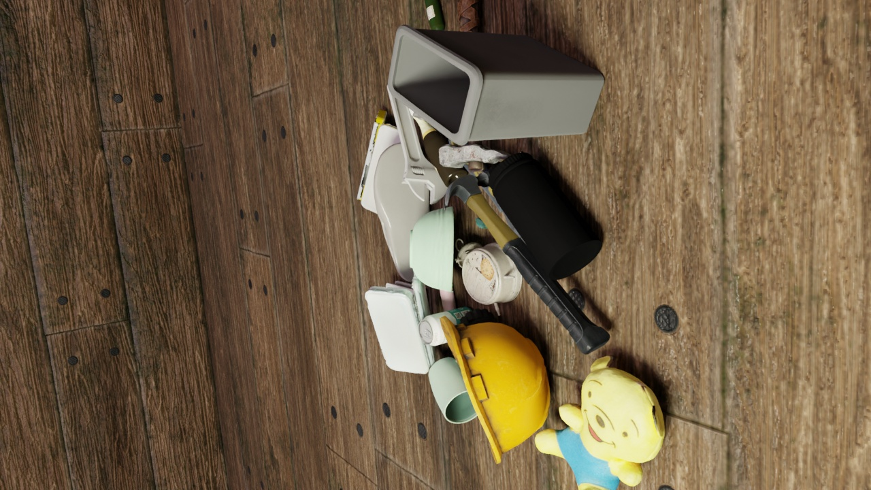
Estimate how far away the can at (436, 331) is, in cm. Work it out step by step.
Opposite edges: (419, 323), (470, 311)
True size across the line of sight ≈ 9.5 cm
Size in pixels = √((470 - 419)² + (323 - 311)²) = 52 px
Focal length ≈ 620 px
Distance = focal length × true size / size in pixels = 620 × 9.5 / 52 = 113.3 cm
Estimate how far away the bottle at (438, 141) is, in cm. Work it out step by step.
Opposite edges: (413, 114), (453, 181)
True size across the line of sight ≈ 14.2 cm
Size in pixels = √((453 - 413)² + (181 - 114)²) = 78 px
Distance = focal length × true size / size in pixels = 620 × 14.2 / 78 = 112.9 cm
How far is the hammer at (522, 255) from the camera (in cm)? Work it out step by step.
Opposite edges: (445, 173), (597, 350)
True size across the line of sight ≈ 34.0 cm
Size in pixels = √((597 - 445)² + (350 - 173)²) = 233 px
Distance = focal length × true size / size in pixels = 620 × 34.0 / 233 = 90.5 cm
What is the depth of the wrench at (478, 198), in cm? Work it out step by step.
Opposite edges: (483, 147), (501, 247)
True size across the line of sight ≈ 16.7 cm
Size in pixels = √((501 - 483)² + (247 - 147)²) = 102 px
Distance = focal length × true size / size in pixels = 620 × 16.7 / 102 = 101.5 cm
